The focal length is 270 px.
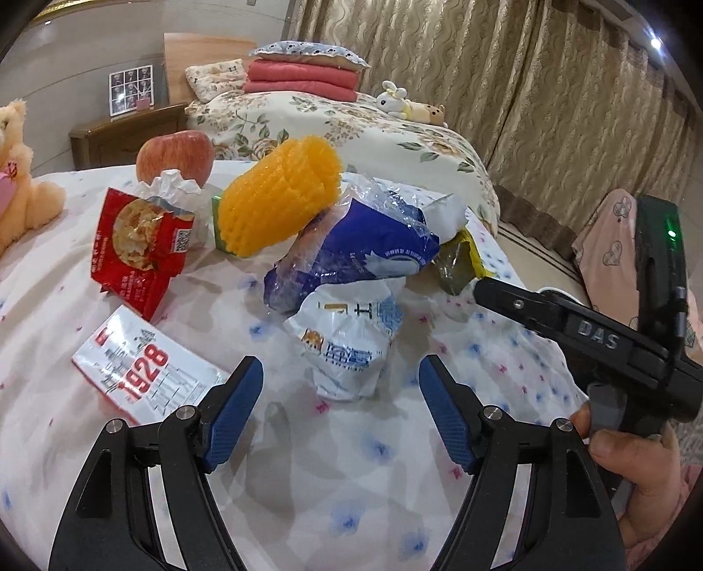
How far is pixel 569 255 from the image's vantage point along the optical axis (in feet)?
5.286

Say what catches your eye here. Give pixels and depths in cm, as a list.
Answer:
- red snack packet (141, 246): 13.6 cm
- dotted bedspread (352, 483): 10.5 cm
- blue plastic bag (352, 255): 12.5 cm
- orange foam sleeve (277, 198): 13.3 cm
- crumpled tissue (172, 189): 16.7 cm
- apple (176, 154): 20.8 cm

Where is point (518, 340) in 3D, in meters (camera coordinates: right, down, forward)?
(0.157, 0.045, 0.196)

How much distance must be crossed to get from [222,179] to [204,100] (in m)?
1.231

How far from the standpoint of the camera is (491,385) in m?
0.159

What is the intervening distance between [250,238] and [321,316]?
0.065 m

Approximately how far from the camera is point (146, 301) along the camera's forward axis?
0.463 ft

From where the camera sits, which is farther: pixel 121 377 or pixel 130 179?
pixel 130 179

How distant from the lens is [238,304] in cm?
17.2

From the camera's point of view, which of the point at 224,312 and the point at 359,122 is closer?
the point at 224,312

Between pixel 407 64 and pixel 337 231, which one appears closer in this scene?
pixel 337 231

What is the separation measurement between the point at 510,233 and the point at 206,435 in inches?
82.47

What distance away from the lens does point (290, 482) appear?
101 mm

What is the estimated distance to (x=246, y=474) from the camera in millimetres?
99

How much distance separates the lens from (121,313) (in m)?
0.112

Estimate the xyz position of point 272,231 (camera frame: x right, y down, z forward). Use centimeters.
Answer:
(-3.7, -3.2, 14.6)

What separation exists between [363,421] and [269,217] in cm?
12.0

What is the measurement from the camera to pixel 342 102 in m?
1.016
